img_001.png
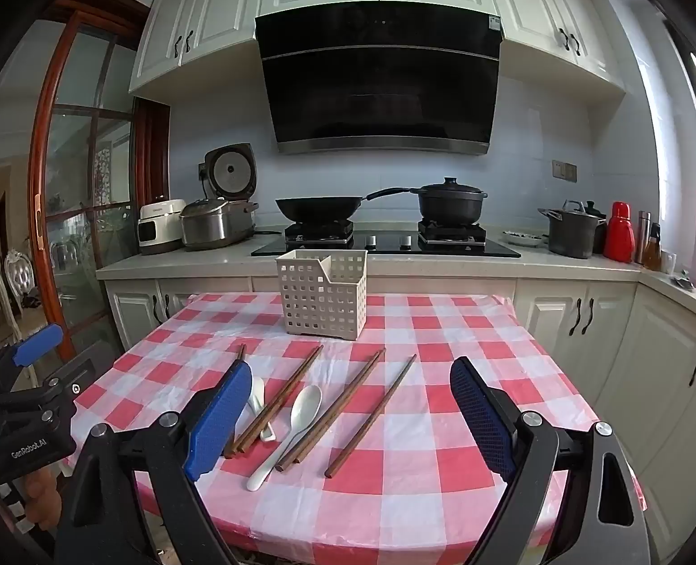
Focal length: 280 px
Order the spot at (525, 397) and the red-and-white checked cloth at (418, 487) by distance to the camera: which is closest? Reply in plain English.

Going with the red-and-white checked cloth at (418, 487).

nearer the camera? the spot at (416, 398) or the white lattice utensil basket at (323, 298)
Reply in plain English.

The spot at (416, 398), it seems.

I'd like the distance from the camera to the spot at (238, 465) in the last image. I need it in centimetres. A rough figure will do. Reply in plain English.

It's about 23 centimetres away.

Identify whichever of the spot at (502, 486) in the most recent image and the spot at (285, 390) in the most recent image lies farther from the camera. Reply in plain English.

Probably the spot at (285, 390) in the most recent image.

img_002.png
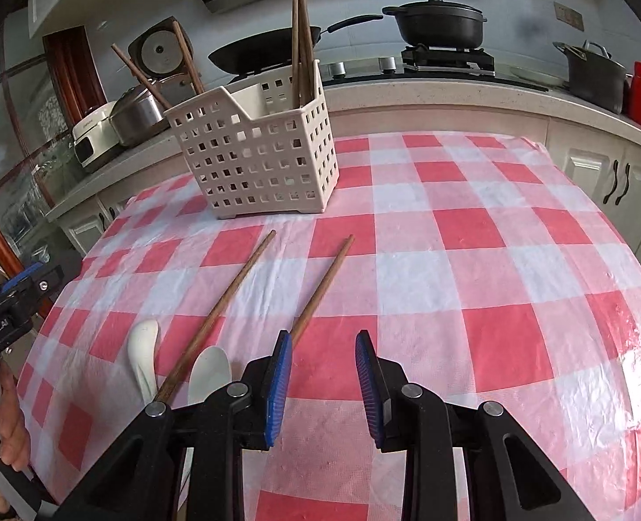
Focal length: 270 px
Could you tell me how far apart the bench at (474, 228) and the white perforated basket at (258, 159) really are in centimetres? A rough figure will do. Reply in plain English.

Roughly 21 centimetres in a straight line.

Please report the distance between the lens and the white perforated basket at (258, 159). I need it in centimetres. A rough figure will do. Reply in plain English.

It's 24 centimetres away.

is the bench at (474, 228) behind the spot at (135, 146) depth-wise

nope

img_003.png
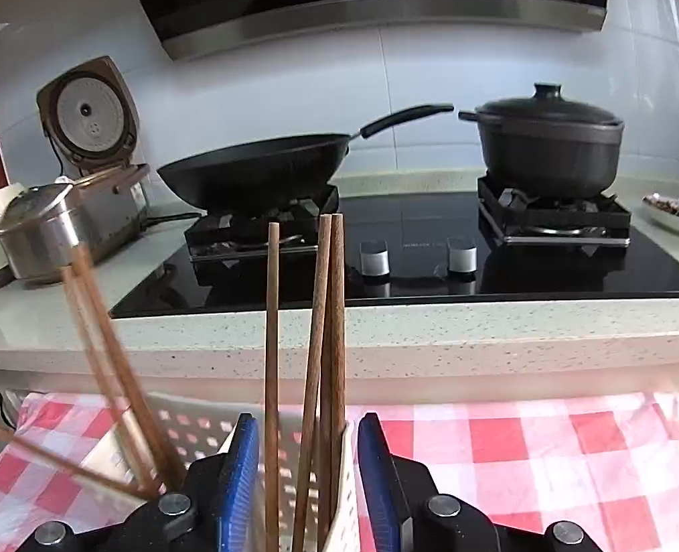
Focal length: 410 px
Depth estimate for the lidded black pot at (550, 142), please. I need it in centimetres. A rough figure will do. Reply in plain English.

That's 47 centimetres.

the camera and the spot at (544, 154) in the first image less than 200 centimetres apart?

yep

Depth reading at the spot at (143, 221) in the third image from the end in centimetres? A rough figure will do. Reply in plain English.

I'd estimate 93 centimetres.

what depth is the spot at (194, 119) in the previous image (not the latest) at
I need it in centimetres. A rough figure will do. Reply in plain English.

It's about 22 centimetres away.

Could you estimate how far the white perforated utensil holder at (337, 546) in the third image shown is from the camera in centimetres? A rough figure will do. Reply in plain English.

The white perforated utensil holder at (337, 546) in the third image shown sits about 20 centimetres away.

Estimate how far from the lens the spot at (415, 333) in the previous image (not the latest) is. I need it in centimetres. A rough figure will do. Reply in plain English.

15 centimetres.

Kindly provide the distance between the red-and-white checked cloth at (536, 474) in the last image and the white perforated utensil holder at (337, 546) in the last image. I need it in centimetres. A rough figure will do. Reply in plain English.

About 21 centimetres.

